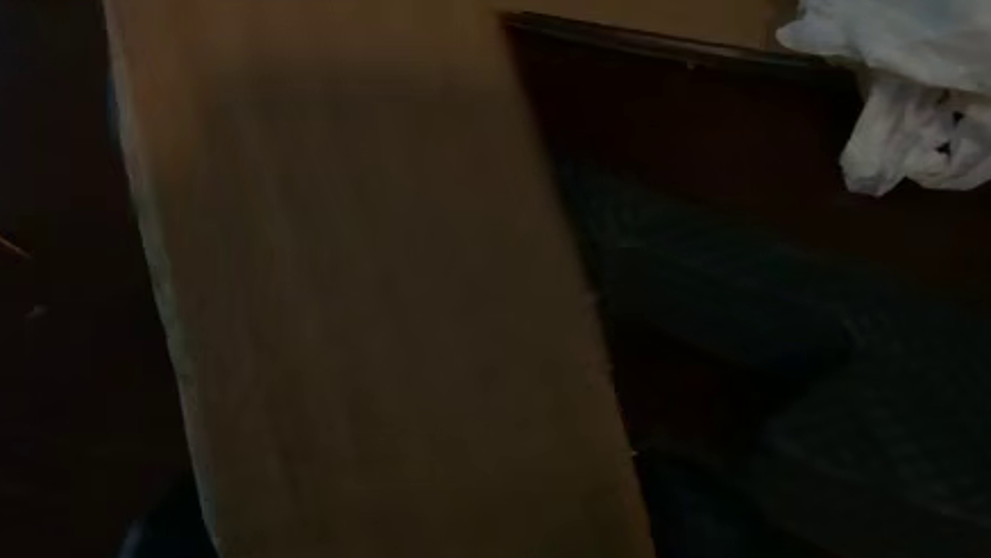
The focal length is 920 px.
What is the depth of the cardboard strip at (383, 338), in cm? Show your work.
Actual size ≈ 4.0 cm
Edges: (179, 388), (587, 289)
Apparent size = sqrt((587 - 179)^2 + (388 - 289)^2) = 420 px
Depth = focal length * actual size / apparent size = 920 * 4.0 / 420 = 8.8 cm
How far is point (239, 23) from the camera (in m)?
0.097
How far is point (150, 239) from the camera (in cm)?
8.5
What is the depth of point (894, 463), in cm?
11.6
